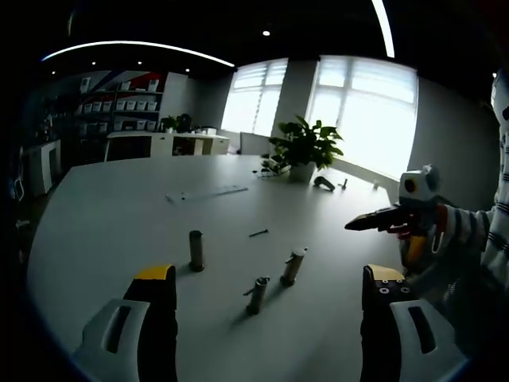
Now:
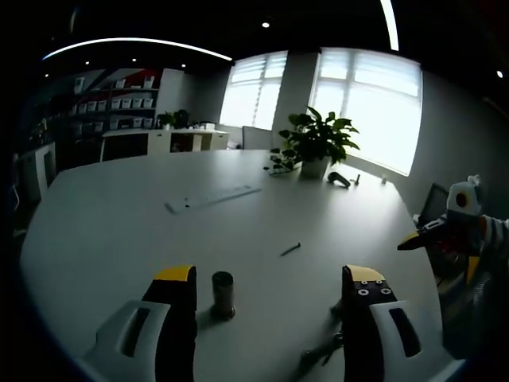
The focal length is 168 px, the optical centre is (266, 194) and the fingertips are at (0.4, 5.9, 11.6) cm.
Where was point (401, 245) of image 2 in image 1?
[348, 224]
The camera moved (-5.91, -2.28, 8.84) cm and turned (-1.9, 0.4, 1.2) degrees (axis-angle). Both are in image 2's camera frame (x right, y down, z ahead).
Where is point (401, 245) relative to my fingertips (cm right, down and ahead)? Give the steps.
Match in image 1: (348, 224)
Lens distortion: too large to triangulate
Depth ≈ 20.6 cm
Right of the camera ≈ 22.7 cm
Down from the camera ≈ 8.6 cm
Offset = (right, down, depth) − fingertips = (22.7, 8.6, 20.6) − (0.4, 5.9, 11.6) = (22.3, 2.7, 9.0) cm
Would closing now pinch that exact spot? no
